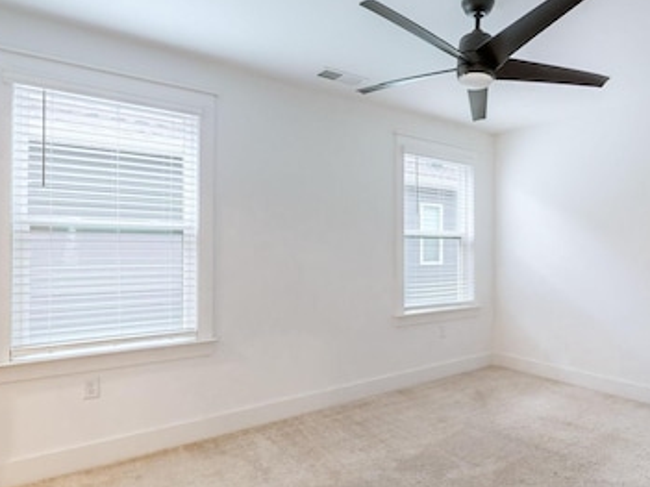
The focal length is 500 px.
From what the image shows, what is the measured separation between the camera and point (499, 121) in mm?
4601

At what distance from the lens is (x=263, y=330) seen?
12.4 feet

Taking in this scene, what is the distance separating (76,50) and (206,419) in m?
2.37

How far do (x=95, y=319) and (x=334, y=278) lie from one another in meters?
1.66

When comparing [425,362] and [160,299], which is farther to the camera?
[425,362]

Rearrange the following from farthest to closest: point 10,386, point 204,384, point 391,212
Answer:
1. point 391,212
2. point 204,384
3. point 10,386

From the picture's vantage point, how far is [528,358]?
15.4 ft

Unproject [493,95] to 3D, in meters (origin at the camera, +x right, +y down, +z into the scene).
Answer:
(1.36, -1.18, 3.83)

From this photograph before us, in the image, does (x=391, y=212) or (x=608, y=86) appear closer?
(x=608, y=86)

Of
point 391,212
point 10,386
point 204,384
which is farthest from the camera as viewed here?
point 391,212

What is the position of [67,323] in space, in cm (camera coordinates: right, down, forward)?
(-141, 45, 316)

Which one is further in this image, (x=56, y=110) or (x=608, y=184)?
(x=608, y=184)

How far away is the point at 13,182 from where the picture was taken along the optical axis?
3.02 m

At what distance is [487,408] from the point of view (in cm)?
376

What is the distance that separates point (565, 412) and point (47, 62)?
4.07 m

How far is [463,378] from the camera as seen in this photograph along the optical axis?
4619 mm

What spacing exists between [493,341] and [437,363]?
837 millimetres

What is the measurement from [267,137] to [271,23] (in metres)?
1.01

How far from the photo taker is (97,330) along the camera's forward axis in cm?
324

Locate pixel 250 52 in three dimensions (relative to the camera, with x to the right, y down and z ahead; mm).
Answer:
(-440, -1220, 3361)

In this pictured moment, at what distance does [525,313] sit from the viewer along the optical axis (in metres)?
4.77

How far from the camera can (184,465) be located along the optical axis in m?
3.13

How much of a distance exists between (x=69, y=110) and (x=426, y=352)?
130 inches
